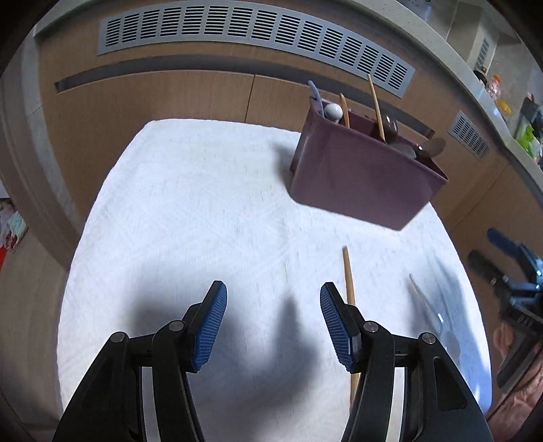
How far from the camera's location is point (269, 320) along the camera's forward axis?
0.147m

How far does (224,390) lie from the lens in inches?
4.22

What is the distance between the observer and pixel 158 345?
6.1cm

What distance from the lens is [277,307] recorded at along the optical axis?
156 mm

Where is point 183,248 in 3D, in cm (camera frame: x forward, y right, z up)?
(16.5, -7.5, -1.6)

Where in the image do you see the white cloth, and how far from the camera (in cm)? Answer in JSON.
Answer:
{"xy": [203, 210], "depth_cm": 19.5}

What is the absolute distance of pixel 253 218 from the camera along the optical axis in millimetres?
205

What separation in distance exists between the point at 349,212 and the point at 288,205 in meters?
0.075

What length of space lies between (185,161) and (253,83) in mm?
184

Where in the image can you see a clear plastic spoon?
(431, 312)

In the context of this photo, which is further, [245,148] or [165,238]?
[245,148]

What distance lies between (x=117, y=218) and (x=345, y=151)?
8.89 inches

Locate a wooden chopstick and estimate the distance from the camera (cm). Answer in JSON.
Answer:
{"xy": [347, 282], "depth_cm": 18.4}

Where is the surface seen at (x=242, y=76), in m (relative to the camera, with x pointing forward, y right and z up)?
(0.274, -0.050, 0.252)

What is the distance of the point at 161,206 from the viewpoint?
0.184m

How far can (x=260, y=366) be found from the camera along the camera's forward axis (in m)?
0.124

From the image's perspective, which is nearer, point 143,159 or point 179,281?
point 179,281

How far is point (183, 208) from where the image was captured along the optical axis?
0.190m

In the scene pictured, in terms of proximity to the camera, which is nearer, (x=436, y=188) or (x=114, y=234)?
(x=114, y=234)

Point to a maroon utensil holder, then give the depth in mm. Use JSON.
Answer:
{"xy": [359, 180], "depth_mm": 198}

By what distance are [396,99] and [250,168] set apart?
1.109ft
